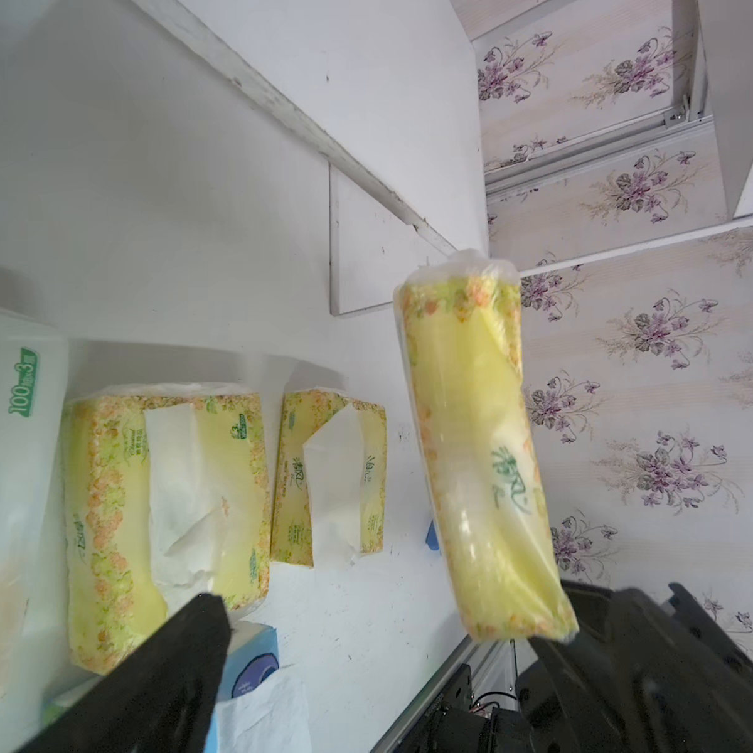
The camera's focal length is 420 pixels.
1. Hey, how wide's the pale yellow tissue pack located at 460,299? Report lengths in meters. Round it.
0.04 meters.
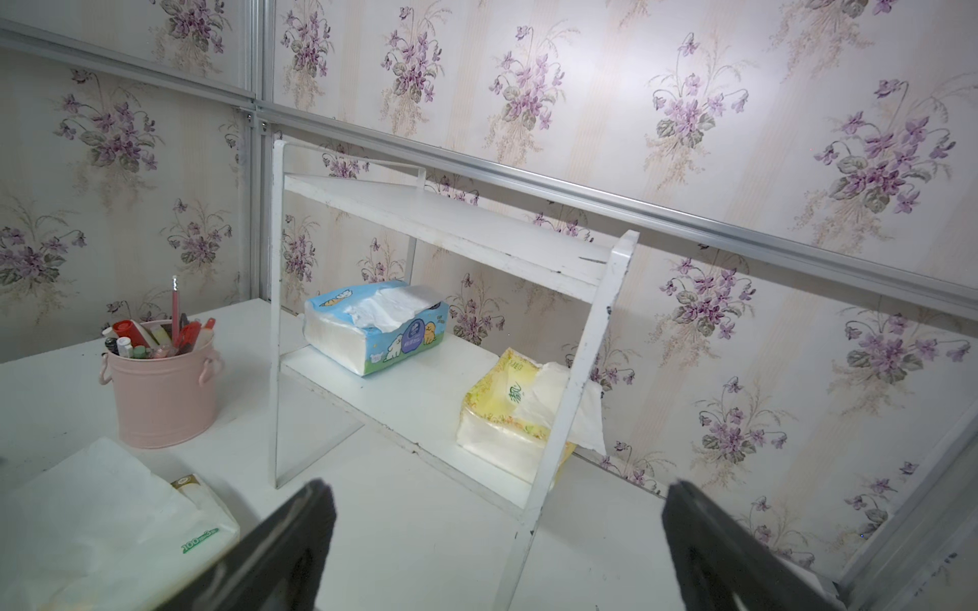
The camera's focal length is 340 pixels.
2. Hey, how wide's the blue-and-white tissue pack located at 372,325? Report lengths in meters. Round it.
0.10 meters.
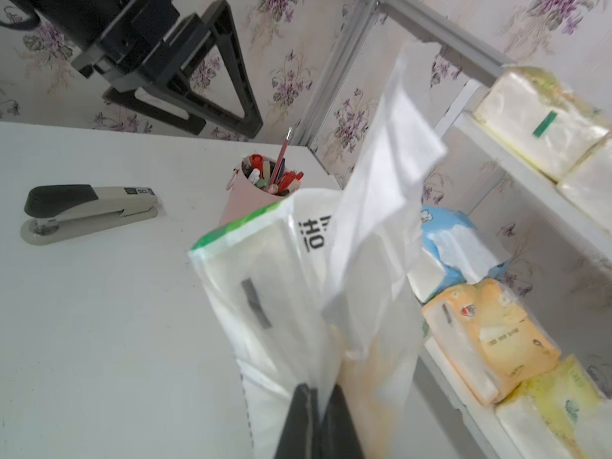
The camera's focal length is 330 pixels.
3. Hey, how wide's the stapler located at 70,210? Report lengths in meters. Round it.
0.06 meters.
